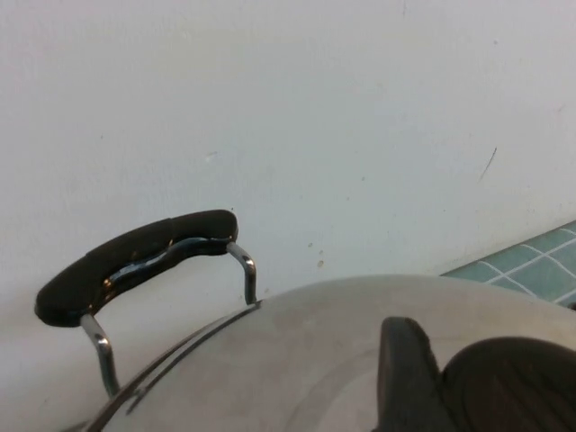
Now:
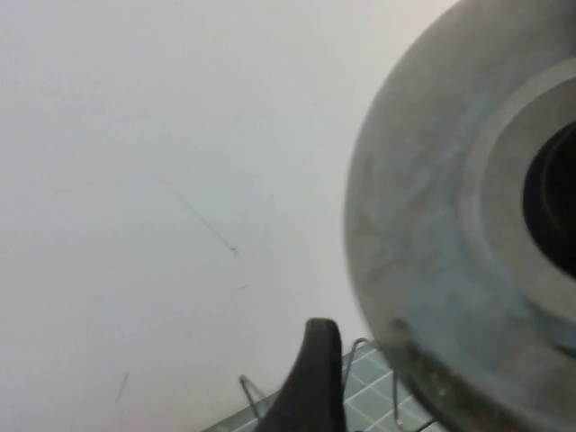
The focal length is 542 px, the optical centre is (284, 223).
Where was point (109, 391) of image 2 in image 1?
[495, 157]
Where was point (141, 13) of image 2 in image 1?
out of view
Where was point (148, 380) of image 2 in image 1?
[530, 150]
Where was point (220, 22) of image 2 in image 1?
out of view
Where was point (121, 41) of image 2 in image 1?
out of view
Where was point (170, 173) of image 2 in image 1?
out of view
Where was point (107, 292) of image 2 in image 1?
[517, 29]
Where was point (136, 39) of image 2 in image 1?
out of view
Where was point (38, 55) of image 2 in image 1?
out of view
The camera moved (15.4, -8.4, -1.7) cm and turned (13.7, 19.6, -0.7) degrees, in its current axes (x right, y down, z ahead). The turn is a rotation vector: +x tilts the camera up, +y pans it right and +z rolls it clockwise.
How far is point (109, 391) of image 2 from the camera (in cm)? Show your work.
Same point in image 1: (495, 157)
Lens distortion: small
With the camera's turn undone = (495, 157) rotated by (-13.7, -19.6, 0.7) degrees = (299, 290)
Shift in x = 299 - 109 = 190 px
Pixels from centre = 299 - 284 = 15 px
Depth = (focal length * move right - pixels from centre * move ahead) / shift = (542 * 15.4 - 15 * (-1.7)) / 190 = (8346.8 - (-25.5)) / 190 = 8372.3 / 190 = 44.1 cm
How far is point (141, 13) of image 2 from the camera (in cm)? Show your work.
Same point in image 1: out of view, so can't triangulate
Estimated depth ~ 36.6 cm
